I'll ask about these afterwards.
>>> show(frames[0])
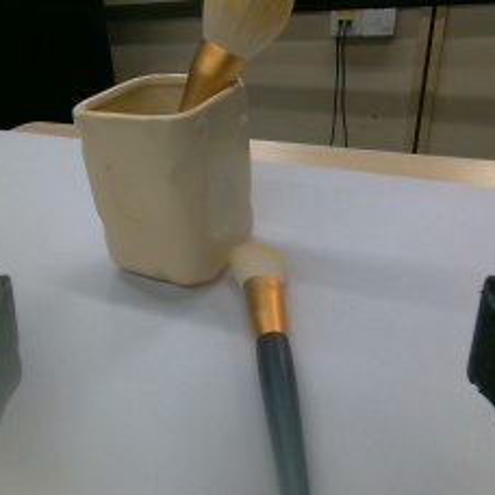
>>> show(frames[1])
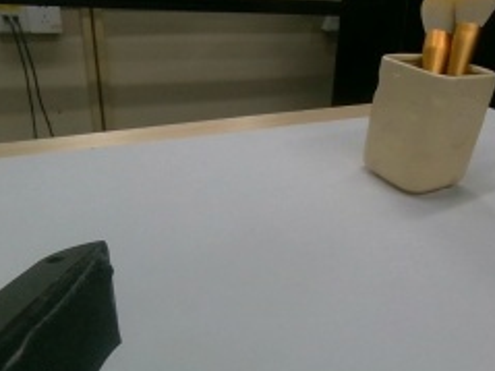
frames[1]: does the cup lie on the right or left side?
right
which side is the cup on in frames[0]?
left
